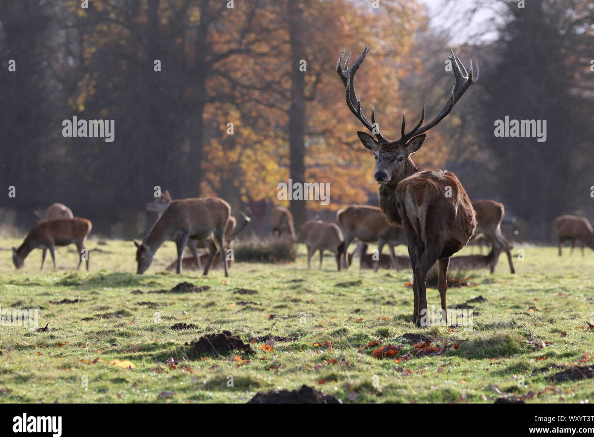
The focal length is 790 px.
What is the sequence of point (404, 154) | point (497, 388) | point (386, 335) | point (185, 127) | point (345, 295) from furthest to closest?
point (185, 127) > point (345, 295) > point (404, 154) > point (386, 335) > point (497, 388)

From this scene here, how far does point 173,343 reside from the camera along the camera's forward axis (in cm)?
723

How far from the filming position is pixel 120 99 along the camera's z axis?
105 feet

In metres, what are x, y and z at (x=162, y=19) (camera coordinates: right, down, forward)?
(-5.73, -8.50, 33.73)

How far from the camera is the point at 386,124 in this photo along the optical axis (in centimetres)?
3351

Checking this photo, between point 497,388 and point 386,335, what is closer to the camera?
point 497,388

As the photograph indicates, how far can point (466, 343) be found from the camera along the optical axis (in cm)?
688

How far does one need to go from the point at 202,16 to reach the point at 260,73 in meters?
3.30

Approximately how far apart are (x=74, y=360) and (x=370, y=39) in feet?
96.6

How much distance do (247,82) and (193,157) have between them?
13.4 feet

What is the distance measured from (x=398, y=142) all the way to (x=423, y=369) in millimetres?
3510

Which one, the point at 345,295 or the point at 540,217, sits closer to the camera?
the point at 345,295

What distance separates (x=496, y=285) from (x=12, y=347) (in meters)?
8.45

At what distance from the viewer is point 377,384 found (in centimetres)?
552

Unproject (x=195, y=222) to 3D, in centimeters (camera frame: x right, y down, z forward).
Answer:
(-198, 9, 1546)

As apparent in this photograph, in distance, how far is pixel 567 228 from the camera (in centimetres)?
2742

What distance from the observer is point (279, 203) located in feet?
130

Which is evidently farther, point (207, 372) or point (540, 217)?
point (540, 217)

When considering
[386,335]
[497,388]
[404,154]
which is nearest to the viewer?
[497,388]

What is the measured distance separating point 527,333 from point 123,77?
27165mm

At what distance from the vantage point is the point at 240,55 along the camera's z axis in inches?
1328

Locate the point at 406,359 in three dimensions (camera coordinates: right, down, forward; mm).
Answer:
(897, 1156, 6502)

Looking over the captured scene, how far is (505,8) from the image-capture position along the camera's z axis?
35910mm
